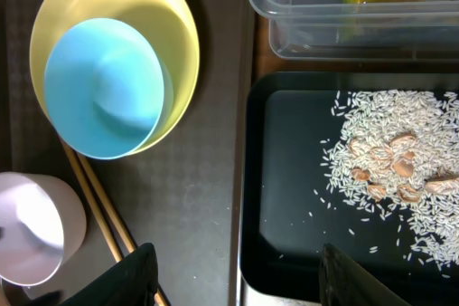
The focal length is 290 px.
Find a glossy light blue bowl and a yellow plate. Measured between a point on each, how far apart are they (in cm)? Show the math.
Glossy light blue bowl: at (104, 75), depth ≈ 30.0 cm
Yellow plate: at (160, 17), depth ≈ 28.0 cm
Offset across the image ≈ 8.0 cm
Depth offset = 30.0 - 28.0 = 2.0 cm
Total distance = √(offset across the image² + depth offset²) = √(8.0² + 2.0²) = 8.2 cm
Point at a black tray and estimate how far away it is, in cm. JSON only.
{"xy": [290, 120], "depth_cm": 26.7}
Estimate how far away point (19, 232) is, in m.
0.34
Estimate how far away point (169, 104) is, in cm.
25.5
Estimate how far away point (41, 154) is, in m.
0.34
